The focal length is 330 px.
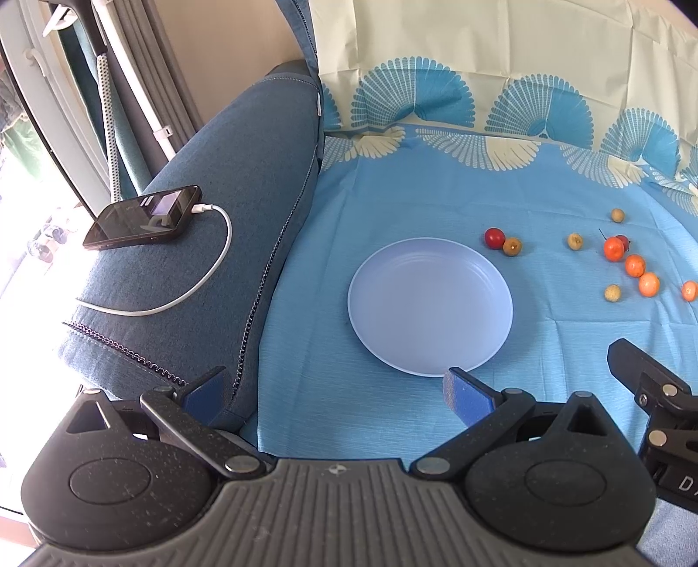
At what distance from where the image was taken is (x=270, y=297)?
0.395 m

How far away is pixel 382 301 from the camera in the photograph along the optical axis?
15.14 inches

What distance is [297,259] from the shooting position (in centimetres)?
42.9

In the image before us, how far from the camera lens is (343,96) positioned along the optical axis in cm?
56.1

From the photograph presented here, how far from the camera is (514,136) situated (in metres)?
0.555

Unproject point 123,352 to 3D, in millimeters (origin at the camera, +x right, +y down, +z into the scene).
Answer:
(-181, 51, 225)

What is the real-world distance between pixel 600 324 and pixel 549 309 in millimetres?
80

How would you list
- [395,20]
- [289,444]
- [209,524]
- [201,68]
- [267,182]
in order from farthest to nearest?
1. [201,68]
2. [395,20]
3. [267,182]
4. [289,444]
5. [209,524]

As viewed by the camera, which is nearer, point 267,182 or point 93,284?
point 93,284

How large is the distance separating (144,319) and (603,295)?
544 millimetres

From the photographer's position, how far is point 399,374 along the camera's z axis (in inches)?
13.09

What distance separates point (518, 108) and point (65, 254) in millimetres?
1819

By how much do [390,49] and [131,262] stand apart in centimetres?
57.1

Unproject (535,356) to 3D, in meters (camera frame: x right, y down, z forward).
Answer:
(0.224, 0.074, 0.318)

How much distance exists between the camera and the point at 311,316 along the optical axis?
0.383 metres

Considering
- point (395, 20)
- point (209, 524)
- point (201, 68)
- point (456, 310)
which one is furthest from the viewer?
point (201, 68)

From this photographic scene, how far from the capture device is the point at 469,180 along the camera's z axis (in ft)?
1.674

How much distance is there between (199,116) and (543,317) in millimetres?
1054

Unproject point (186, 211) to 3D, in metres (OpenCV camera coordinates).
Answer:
(-0.152, -0.080, 0.290)

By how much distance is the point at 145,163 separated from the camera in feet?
2.259

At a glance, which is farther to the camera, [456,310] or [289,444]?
[456,310]

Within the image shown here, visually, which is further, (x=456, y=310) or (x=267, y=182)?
(x=267, y=182)

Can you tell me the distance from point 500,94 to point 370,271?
471 mm
